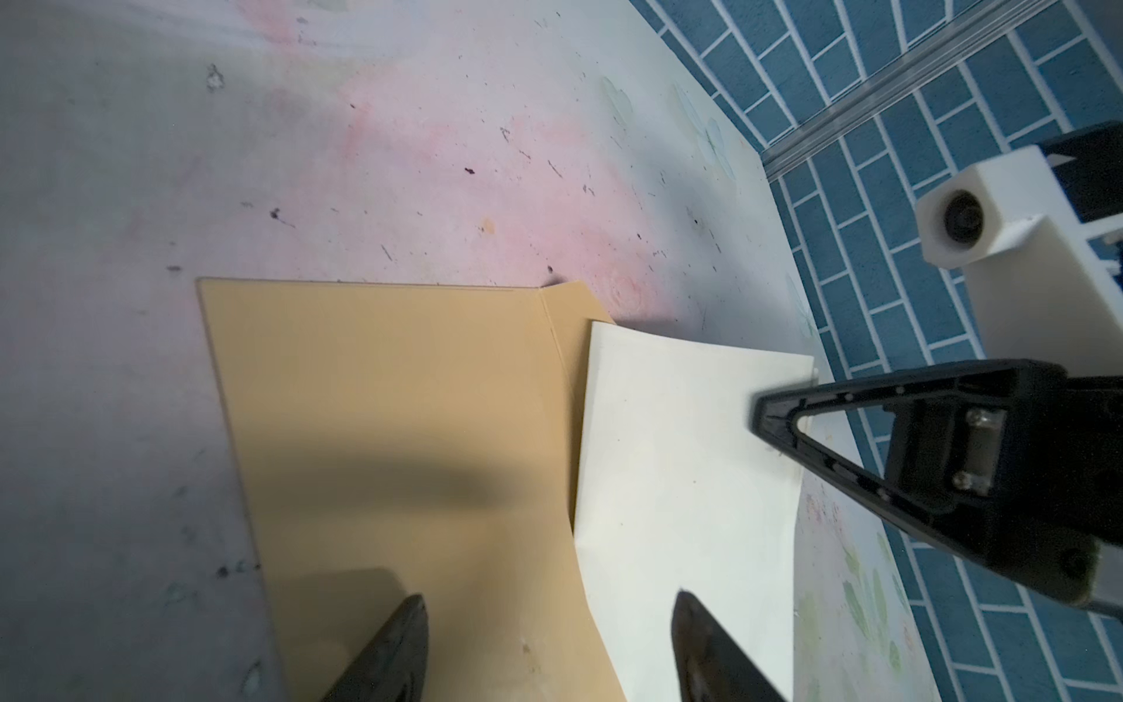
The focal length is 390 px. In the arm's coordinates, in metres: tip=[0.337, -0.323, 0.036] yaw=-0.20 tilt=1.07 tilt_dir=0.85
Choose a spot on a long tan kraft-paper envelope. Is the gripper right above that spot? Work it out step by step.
Long tan kraft-paper envelope: pixel (403, 398)
Where the gripper would land: (483, 605)
Error right in the picture ≈ -0.030 m
Error up in the picture ≈ 0.051 m
Picture right, in the arm's axes = (cos(yaw), sin(yaw)) = (cos(-0.20), sin(-0.20)) = (0.980, -0.199)
Picture up, in the arm's axes = (-sin(yaw), cos(yaw)) = (0.199, 0.980)
Move = error right * picture right + error up * picture up = -0.030 * (0.980, -0.199) + 0.051 * (0.199, 0.980) = (-0.019, 0.056) m
Target = tip + move = (0.337, -0.323) + (-0.019, 0.056) = (0.318, -0.267) m
Distance to move = sqrt((-0.019)^2 + 0.056^2) = 0.059 m
Lined up (within 0.02 m)? 0.059 >= 0.02, so no
